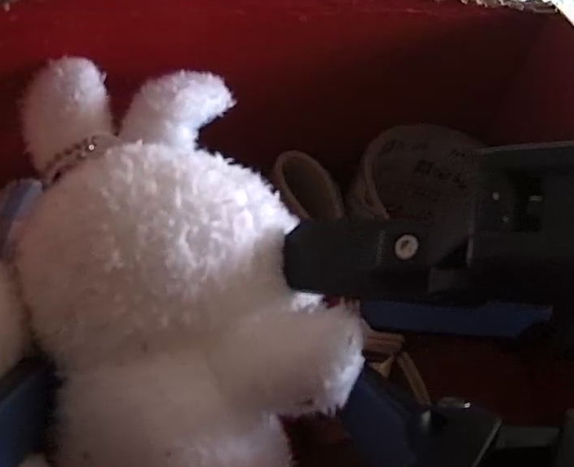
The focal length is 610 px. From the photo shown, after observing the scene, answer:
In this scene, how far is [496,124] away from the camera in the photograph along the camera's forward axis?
10.33 inches

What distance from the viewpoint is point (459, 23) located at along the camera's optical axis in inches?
8.38

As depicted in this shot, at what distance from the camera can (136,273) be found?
0.127 meters

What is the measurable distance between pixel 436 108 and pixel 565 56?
0.060 metres

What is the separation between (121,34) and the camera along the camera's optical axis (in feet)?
0.581

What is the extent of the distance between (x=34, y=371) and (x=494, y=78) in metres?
0.209

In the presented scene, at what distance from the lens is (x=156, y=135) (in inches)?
5.93

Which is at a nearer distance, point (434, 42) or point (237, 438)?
point (237, 438)

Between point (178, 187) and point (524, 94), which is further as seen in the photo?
point (524, 94)

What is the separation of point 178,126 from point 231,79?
0.187 feet

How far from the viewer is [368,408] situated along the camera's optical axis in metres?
0.122

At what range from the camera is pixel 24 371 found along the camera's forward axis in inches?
4.85

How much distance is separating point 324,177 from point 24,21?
0.424 feet

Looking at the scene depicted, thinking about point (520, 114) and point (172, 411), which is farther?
point (520, 114)

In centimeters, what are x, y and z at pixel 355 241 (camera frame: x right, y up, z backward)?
(1.4, -0.2, -12.7)

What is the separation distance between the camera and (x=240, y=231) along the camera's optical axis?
0.441ft

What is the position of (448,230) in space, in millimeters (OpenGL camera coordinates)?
(31, 0, -113)

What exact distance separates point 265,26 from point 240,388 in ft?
0.395

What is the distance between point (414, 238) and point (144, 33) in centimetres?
11.1

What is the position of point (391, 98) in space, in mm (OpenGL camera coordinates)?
(43, 53, -238)

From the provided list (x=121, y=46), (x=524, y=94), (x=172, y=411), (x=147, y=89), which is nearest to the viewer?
(x=172, y=411)

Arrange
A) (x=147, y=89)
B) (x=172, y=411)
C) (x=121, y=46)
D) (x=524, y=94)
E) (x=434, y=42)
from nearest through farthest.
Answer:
(x=172, y=411), (x=147, y=89), (x=121, y=46), (x=434, y=42), (x=524, y=94)

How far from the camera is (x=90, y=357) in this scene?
0.127 meters
